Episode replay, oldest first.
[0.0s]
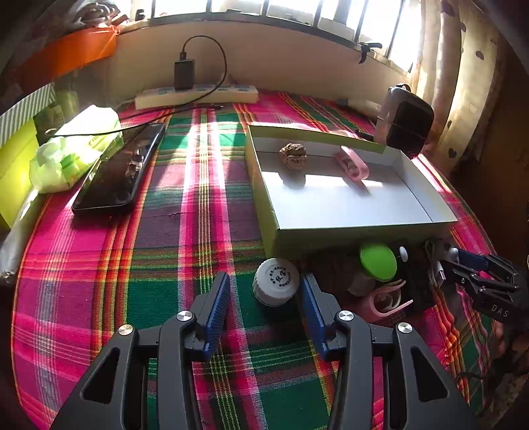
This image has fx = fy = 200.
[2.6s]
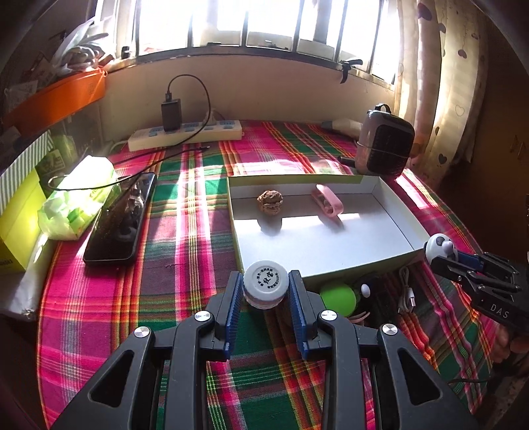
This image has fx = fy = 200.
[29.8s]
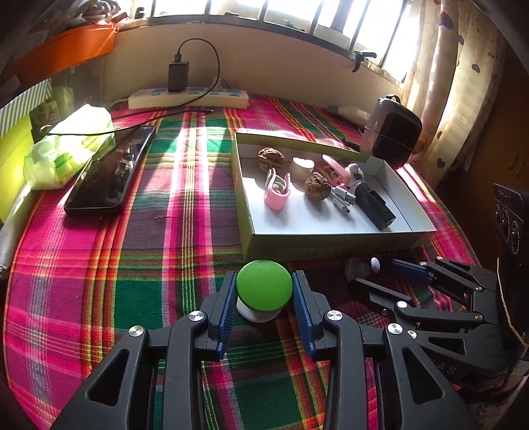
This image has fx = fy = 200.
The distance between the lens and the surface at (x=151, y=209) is 163 millimeters.
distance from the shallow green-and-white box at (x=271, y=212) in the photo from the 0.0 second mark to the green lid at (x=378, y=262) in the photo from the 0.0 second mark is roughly 78 millimeters
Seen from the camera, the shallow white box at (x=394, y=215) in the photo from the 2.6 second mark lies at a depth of 266 millimeters.
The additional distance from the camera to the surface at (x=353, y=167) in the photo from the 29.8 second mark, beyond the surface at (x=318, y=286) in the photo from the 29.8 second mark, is 94 millimeters.
